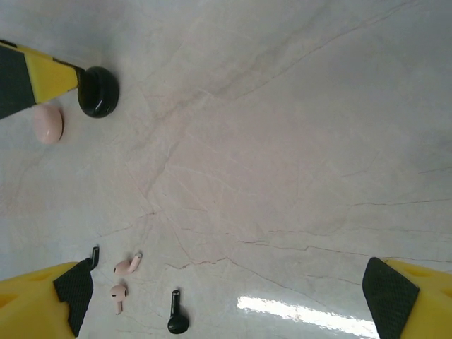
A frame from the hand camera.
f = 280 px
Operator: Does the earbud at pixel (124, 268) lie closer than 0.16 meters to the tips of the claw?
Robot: Nope
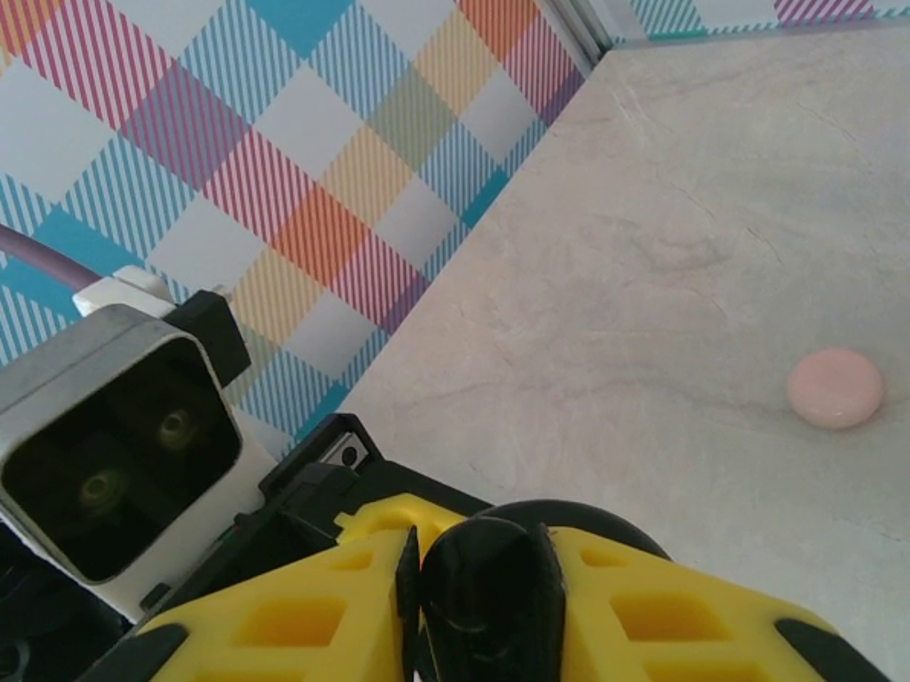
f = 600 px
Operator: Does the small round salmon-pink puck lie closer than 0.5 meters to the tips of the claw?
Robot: Yep
